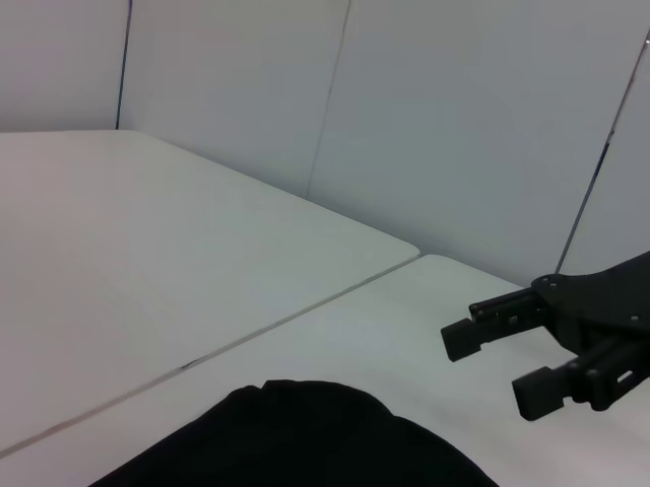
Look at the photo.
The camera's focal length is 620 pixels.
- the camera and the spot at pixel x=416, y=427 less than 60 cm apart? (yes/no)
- Yes
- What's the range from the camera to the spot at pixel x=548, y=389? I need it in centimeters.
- It's roughly 32.4 cm from the lens.
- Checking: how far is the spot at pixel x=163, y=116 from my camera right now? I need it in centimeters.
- Depth: 106.3 cm.
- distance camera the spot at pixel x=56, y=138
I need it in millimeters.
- That's 945 mm.
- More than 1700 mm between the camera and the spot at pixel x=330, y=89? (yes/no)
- No
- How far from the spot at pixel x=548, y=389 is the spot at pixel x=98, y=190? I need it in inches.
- It's about 24.3 in.
